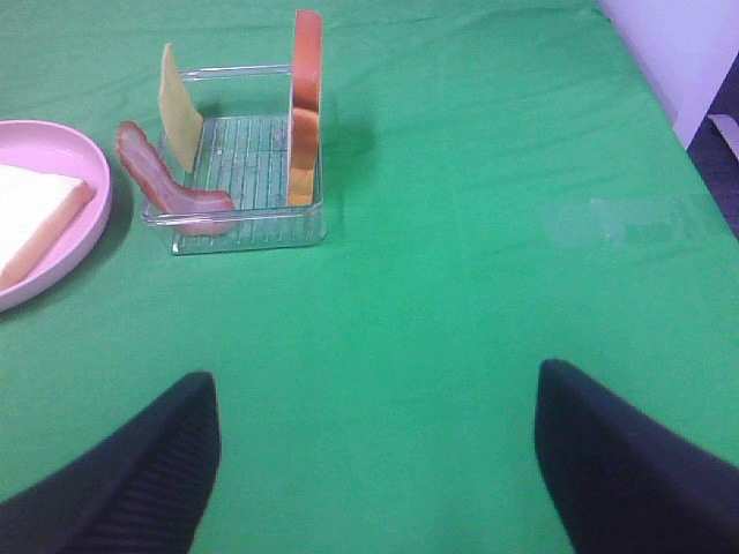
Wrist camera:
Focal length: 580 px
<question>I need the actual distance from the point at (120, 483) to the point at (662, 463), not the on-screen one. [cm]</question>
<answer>7.3 cm</answer>
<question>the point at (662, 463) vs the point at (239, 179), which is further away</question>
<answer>The point at (239, 179)</answer>
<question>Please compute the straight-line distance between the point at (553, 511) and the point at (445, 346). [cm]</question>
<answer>11.9 cm</answer>
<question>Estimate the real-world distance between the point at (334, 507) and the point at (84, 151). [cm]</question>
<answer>36.8 cm</answer>
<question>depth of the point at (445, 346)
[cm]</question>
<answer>40.0 cm</answer>
